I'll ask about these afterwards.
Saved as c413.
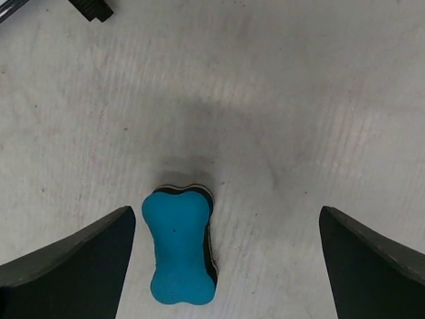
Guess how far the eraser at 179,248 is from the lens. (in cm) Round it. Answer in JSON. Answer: {"estimate_cm": 21}
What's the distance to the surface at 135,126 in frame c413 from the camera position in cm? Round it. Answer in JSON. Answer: {"estimate_cm": 22}
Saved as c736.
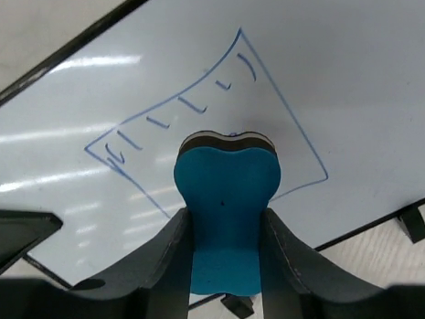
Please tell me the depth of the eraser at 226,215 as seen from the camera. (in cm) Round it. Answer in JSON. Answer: {"estimate_cm": 14}
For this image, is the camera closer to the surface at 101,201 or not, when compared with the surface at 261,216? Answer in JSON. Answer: {"estimate": false}
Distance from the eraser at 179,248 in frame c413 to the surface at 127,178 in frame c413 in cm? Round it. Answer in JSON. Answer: {"estimate_cm": 6}
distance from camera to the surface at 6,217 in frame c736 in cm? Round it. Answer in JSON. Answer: {"estimate_cm": 23}
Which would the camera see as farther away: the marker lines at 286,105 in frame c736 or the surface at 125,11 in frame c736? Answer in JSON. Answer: {"estimate": "marker lines at 286,105 in frame c736"}
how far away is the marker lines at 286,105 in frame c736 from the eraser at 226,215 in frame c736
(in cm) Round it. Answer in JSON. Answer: {"estimate_cm": 9}
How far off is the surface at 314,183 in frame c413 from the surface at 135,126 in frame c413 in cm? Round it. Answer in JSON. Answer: {"estimate_cm": 11}
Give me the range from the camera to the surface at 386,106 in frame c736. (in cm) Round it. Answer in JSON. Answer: {"estimate_cm": 21}
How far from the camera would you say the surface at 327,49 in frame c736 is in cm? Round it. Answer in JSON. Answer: {"estimate_cm": 19}
